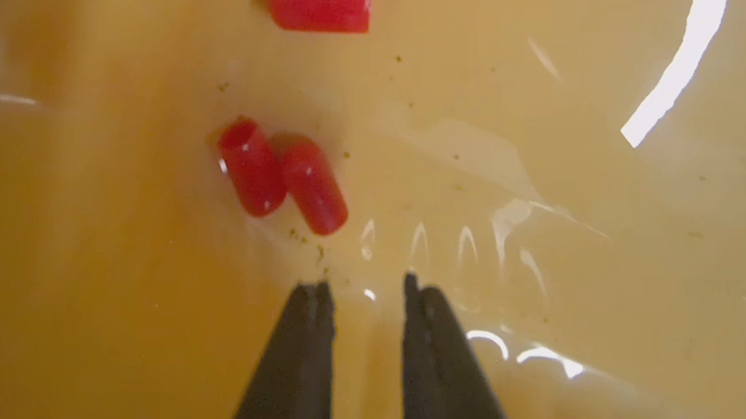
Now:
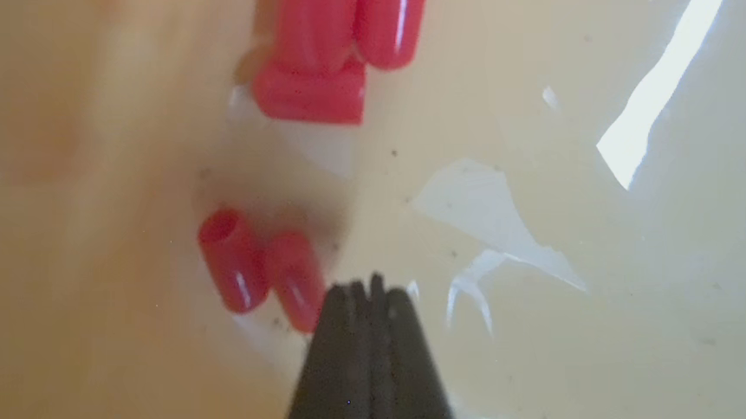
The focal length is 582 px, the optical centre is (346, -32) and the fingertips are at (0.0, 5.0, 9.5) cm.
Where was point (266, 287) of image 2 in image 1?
[283, 192]
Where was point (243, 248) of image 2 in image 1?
[260, 156]
